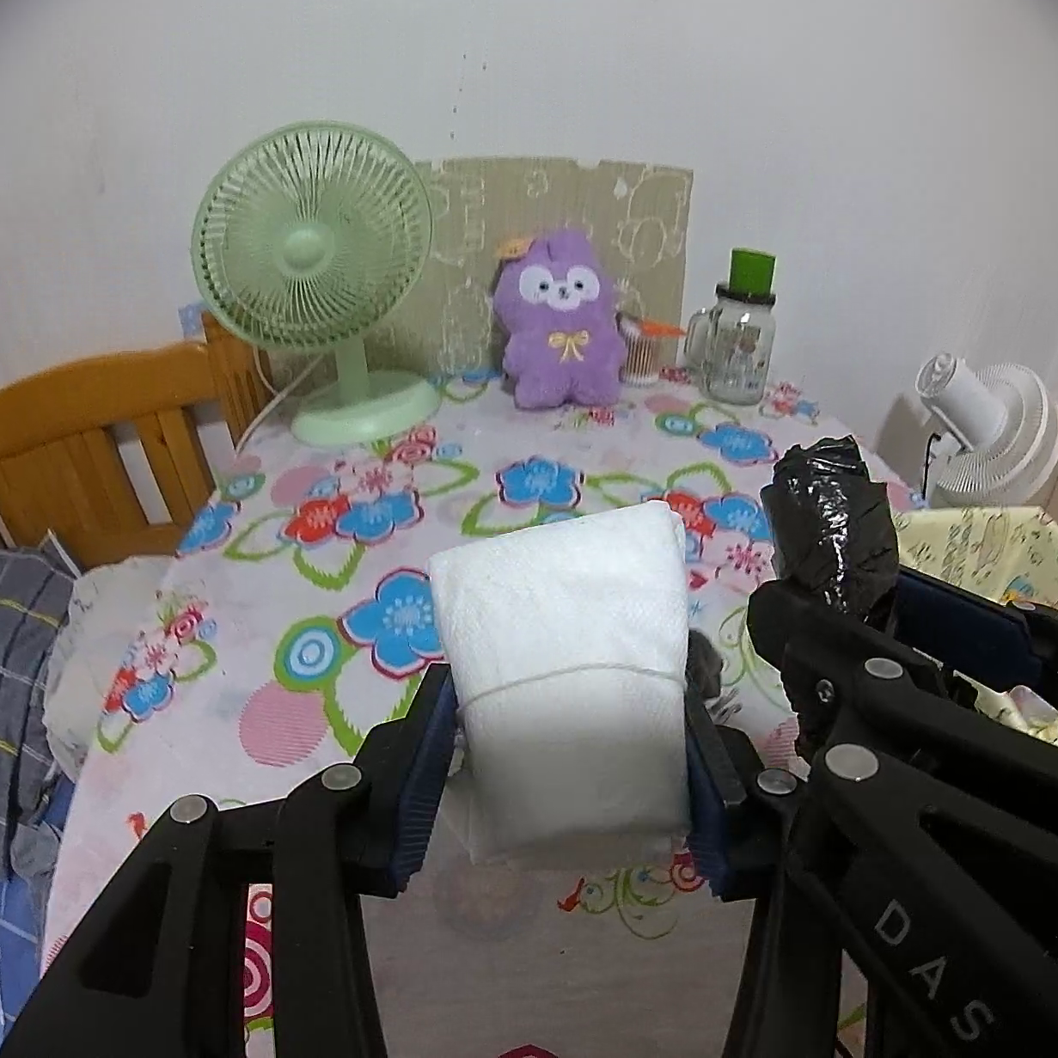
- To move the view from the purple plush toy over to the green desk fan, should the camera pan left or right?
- left
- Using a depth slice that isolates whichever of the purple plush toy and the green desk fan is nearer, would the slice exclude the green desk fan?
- no
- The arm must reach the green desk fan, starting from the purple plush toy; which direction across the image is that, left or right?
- left
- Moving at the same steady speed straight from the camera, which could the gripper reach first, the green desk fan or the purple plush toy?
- the green desk fan
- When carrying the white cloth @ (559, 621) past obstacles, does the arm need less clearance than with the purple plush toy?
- yes
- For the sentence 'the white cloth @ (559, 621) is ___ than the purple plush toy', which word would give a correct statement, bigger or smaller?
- smaller
